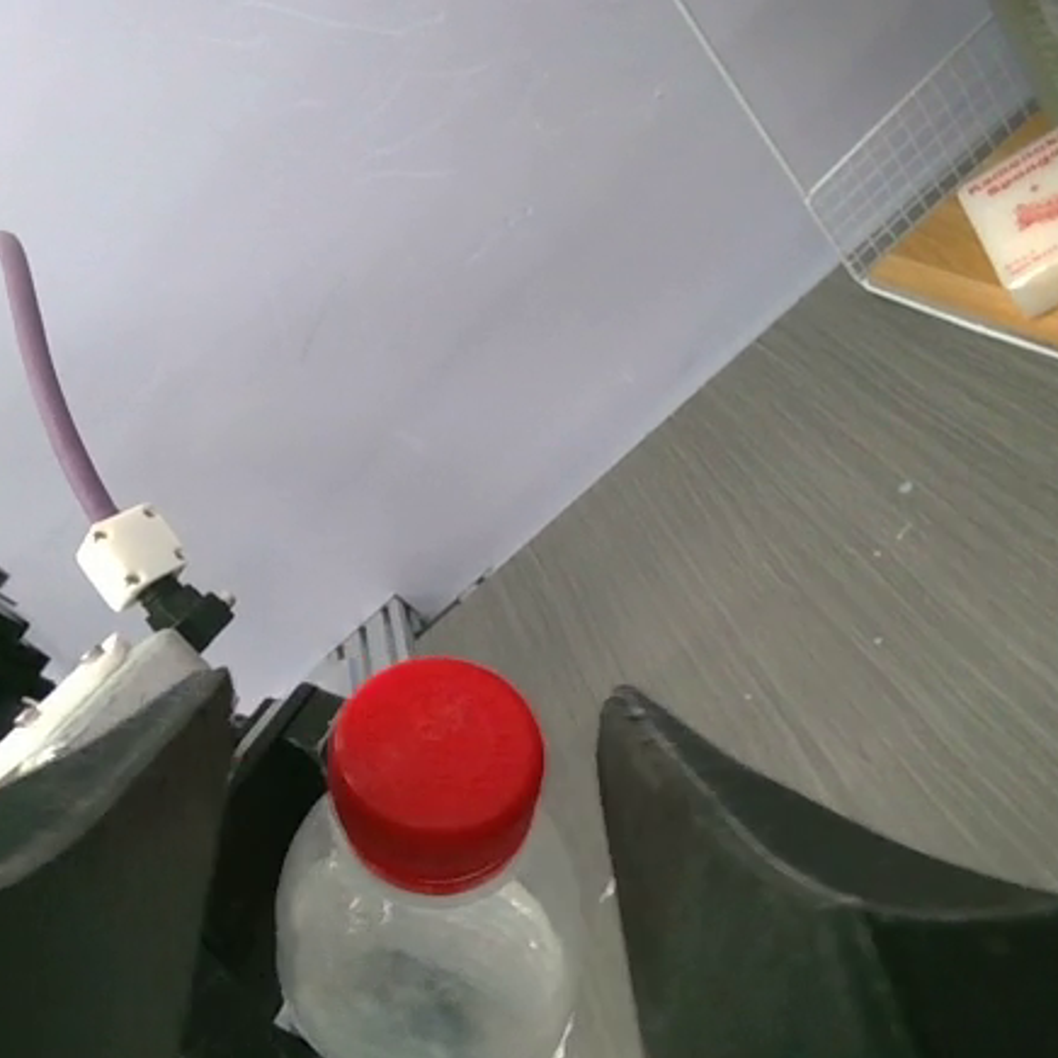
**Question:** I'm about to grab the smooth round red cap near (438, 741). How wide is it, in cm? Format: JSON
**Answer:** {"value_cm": 3.0}

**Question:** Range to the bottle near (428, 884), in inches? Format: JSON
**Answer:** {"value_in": 5.3}

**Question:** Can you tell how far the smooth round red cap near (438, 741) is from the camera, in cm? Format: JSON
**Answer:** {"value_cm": 13.5}

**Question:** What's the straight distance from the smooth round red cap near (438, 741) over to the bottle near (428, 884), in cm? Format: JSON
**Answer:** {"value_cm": 2.1}

